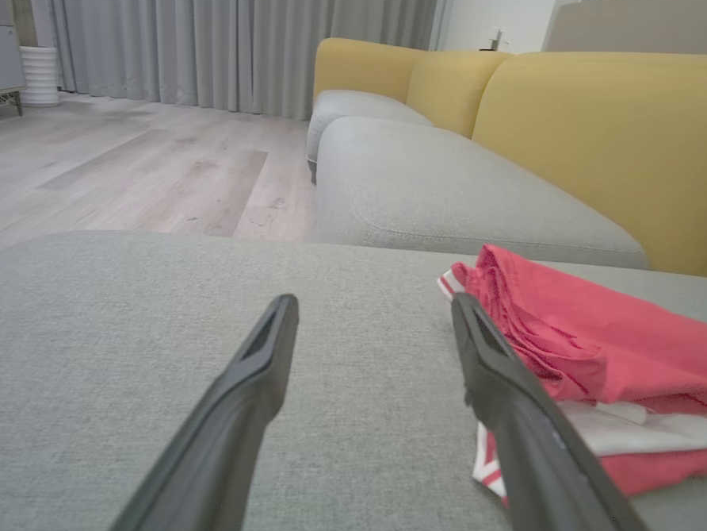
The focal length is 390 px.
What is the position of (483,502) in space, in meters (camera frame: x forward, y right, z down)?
(0.168, 0.059, 0.108)

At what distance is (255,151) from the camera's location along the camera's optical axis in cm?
226.9

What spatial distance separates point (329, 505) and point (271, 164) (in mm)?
2022

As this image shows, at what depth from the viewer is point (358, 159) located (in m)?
0.872

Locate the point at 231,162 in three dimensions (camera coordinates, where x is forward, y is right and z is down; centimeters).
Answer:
(198.9, -61.4, -51.9)

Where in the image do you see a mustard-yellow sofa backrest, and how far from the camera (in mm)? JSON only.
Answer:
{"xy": [659, 133], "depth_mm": 705}

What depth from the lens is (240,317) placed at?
270 millimetres

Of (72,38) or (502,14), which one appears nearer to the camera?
(502,14)

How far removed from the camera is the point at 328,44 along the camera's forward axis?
2721 millimetres

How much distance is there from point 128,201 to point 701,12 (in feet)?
5.932

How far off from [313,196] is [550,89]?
982mm

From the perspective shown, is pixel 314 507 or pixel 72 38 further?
pixel 72 38

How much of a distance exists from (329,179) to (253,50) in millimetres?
2862

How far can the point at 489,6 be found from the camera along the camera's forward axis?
218.0 centimetres

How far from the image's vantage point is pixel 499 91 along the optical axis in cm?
138.1

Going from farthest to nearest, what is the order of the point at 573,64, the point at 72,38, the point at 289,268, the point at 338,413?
1. the point at 72,38
2. the point at 573,64
3. the point at 289,268
4. the point at 338,413

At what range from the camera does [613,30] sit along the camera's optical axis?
1.236 meters

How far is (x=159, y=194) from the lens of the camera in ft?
4.834
